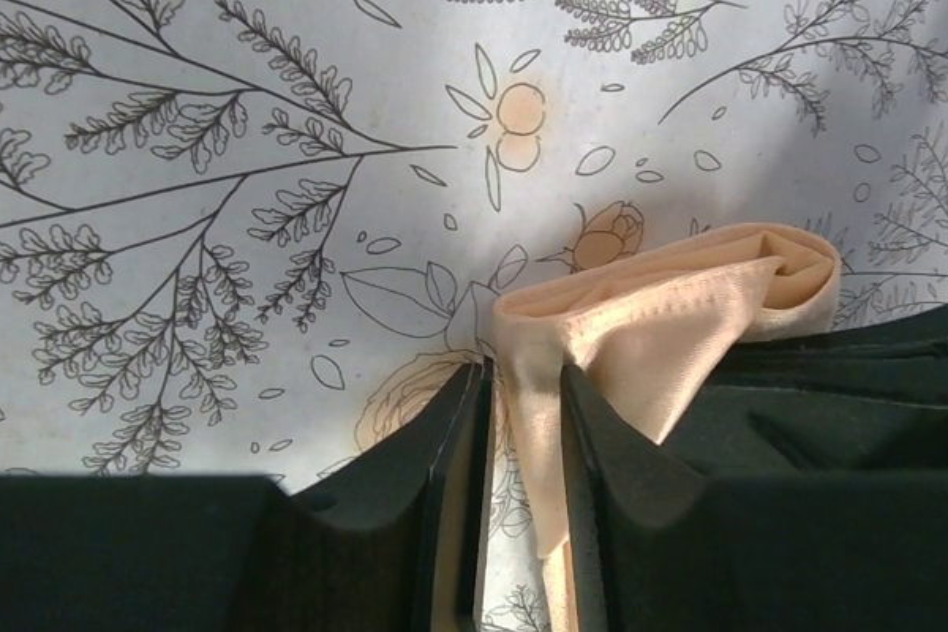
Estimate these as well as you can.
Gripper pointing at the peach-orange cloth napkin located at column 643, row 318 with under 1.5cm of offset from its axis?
no
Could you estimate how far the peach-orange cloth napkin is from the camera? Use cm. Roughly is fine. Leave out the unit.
15
